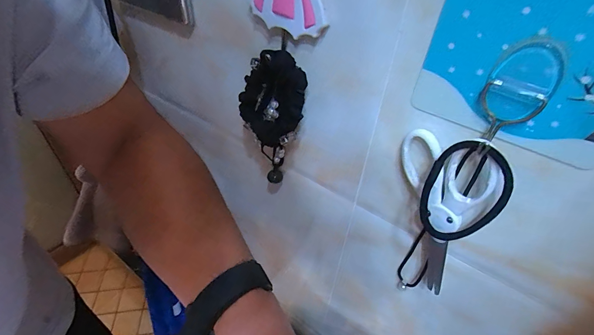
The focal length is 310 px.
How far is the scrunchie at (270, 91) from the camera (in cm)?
23.7
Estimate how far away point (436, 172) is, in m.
0.173
